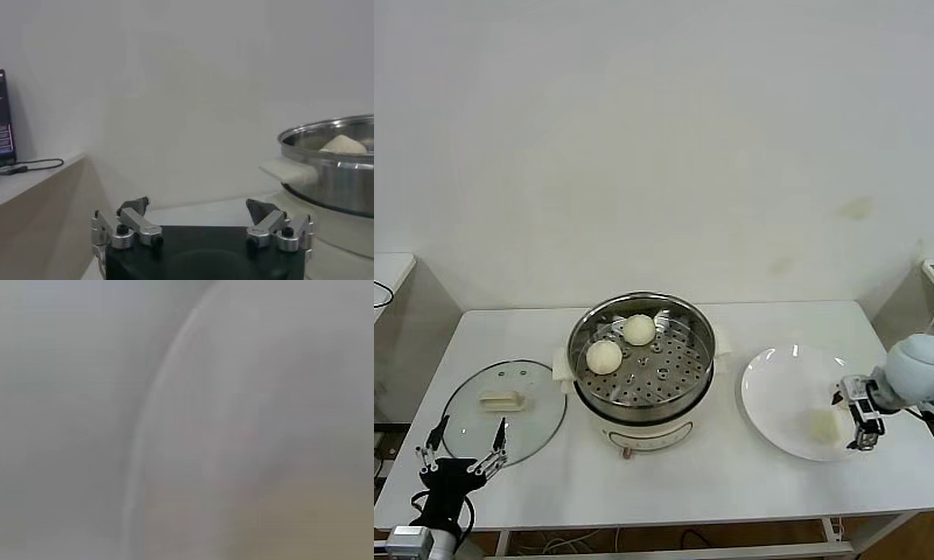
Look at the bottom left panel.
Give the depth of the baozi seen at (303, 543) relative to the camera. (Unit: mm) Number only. 268
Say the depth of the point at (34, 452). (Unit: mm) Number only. 267
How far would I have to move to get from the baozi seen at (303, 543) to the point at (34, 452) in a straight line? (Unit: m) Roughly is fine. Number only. 0.13
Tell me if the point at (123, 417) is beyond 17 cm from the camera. Yes
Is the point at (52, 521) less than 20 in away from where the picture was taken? Yes
